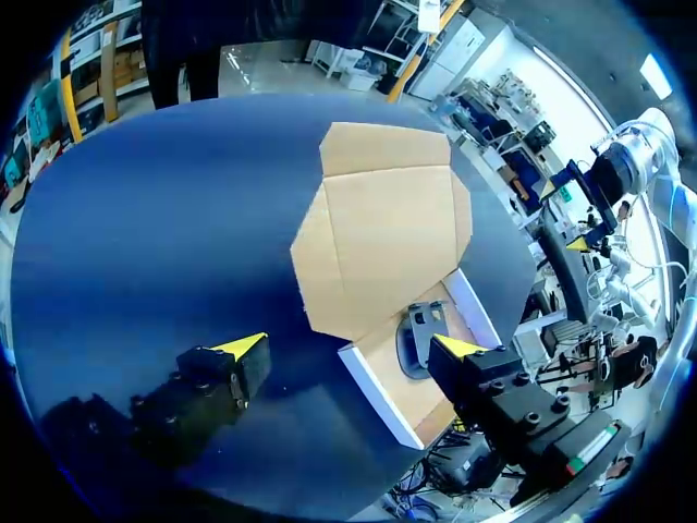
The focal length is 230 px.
The z-distance from the camera to the stand at pixel [419, 337] is 24cm.
The point at [370, 362] sits 23cm from the camera.
The scene depth at the lid at pixel [381, 229] is 19cm.
The point at [249, 280] appears at a camera distance of 22cm.
The photo places the point at [426, 441] at a depth of 17cm.
Relative to the camera, the point at [310, 65] sits at a depth of 240cm.
The straight-line distance between the stand at pixel [419, 337] and the point at [370, 362] is 6cm.
